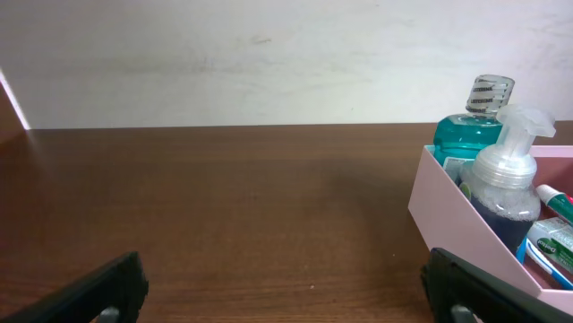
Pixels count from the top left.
(1) how far the mouthwash bottle @ (468, 130) from gripper fingers
Measure in m. Number only.
Solution: 0.274
(2) Forward gap along the tool axis between gripper tips and the green packet (m)? Number only.
Solution: 0.165
(3) Lateral offset direction of the green packet relative to the TCP: left or right?
Solution: right
